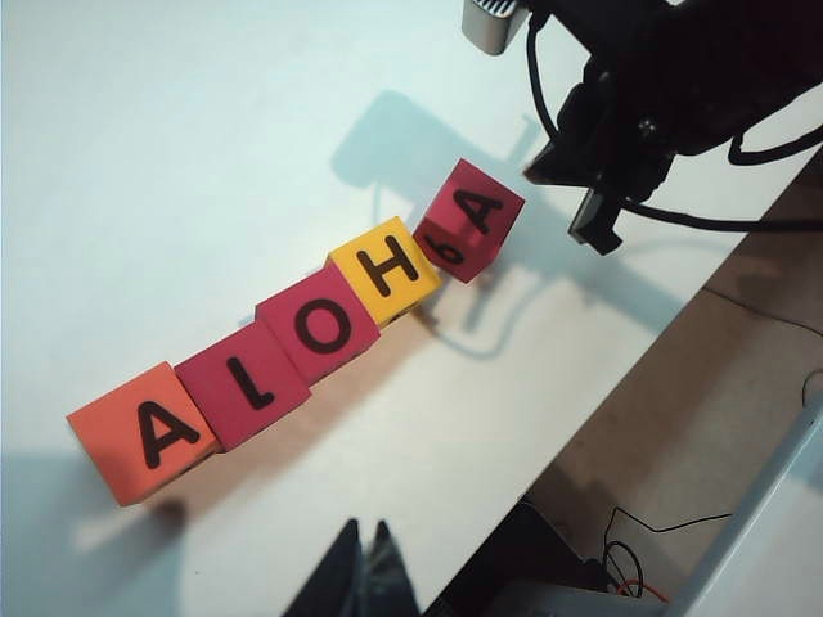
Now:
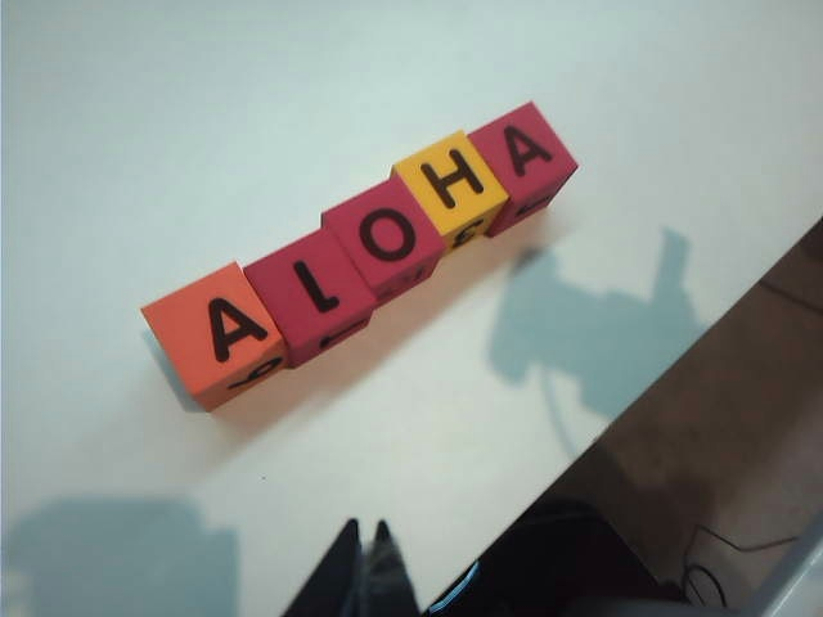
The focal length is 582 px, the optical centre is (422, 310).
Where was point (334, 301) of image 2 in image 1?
[269, 397]
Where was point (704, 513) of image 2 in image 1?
[622, 495]
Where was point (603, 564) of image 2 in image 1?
[529, 551]
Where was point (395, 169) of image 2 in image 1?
[331, 256]
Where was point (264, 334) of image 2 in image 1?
[196, 437]
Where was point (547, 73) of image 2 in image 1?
[483, 133]
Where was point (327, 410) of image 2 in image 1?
[262, 491]
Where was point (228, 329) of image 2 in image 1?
[158, 433]
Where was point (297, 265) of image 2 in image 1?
[230, 362]
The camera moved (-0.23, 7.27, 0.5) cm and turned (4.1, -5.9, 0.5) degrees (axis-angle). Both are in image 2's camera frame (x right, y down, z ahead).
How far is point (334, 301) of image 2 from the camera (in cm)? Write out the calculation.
In image 1: (269, 397)
Lens distortion: small
Corrected for the turn = (269, 397) rotated by (-4.1, 5.9, -0.5) degrees = (331, 439)
Shift in y = 439 − 301 = 138 px
Pixels from centre = 439 − 310 = 129 px
Depth = (focal length × move down − pixels from centre × move ahead) ÷ shift = (582 × 7.27 − 129 × 0.5) ÷ 138 = (4231.14 − 64.5) ÷ 138 = 4166.64 ÷ 138 = 30.2 cm
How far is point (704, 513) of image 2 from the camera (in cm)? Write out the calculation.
In image 1: (622, 495)
Lens distortion: small
Corrected for the turn = (622, 495) rotated by (-4.1, 5.9, -0.5) degrees = (700, 549)
Shift in y = 549 − 513 = 36 px
Pixels from centre = 549 − 310 = 239 px
Depth = (focal length × move down − pixels from centre × move ahead) ÷ shift = (582 × 7.27 − 239 × 0.5) ÷ 36 = (4231.14 − 119.5) ÷ 36 = 4111.64 ÷ 36 = 114.2 cm
